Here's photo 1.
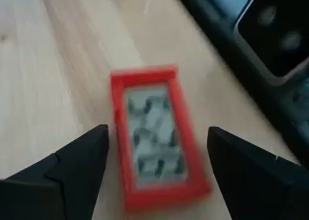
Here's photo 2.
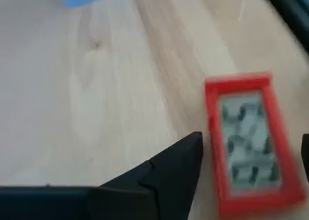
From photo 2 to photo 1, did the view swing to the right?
yes
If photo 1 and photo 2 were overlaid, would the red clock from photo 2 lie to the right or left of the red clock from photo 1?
right
